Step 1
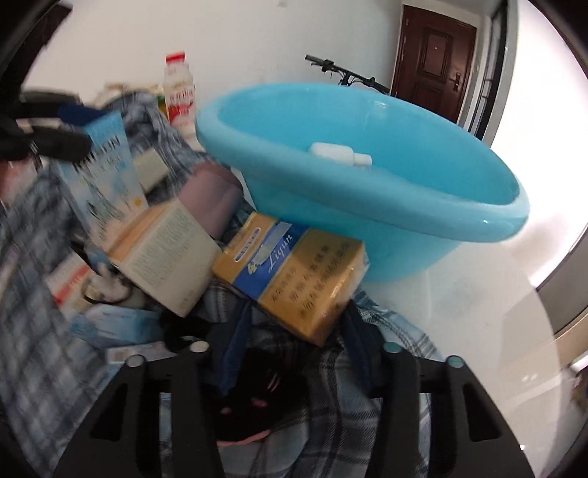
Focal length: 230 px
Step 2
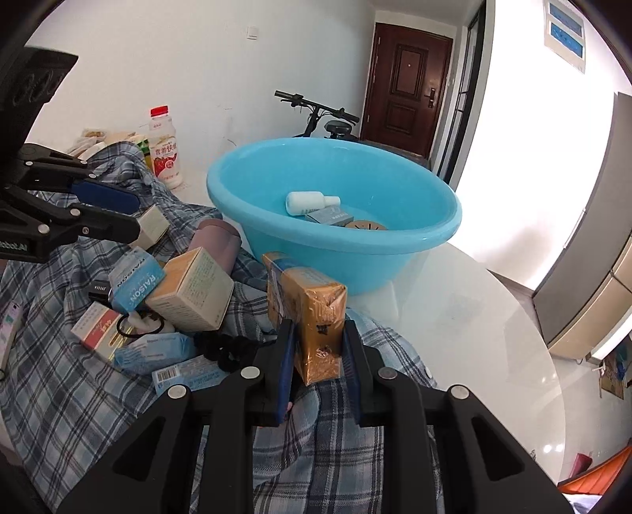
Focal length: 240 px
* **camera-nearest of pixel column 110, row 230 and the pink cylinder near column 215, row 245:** pixel column 110, row 230
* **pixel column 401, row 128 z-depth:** 3.302 meters
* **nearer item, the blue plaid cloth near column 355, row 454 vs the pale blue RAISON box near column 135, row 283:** the blue plaid cloth
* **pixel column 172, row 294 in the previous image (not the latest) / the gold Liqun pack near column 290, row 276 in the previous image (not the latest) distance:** 0.079 meters
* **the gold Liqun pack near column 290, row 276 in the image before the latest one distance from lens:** 0.113 meters
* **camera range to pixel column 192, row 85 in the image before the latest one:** 0.341 meters
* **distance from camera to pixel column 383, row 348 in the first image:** 0.073 meters
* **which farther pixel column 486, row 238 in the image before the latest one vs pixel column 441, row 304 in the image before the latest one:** pixel column 441, row 304 in the image before the latest one
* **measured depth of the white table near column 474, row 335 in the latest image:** 0.251 meters
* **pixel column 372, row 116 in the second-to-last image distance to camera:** 0.271 meters
